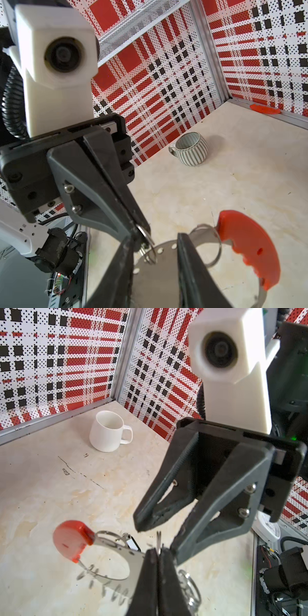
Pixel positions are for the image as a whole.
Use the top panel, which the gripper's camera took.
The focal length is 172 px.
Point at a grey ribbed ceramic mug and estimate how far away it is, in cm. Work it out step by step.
Location: (192, 149)
Opposite edges: (180, 137), (202, 162)
Span in the image = √((202 − 180)² + (162 − 137)²) = 33 px
True span ≈ 10.8 cm
Depth = focal length × true span ÷ span in the image = 172 × 10.8 ÷ 33 = 56.3 cm
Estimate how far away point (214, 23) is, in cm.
60.0
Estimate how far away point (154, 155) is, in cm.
72.9
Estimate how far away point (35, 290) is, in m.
0.551
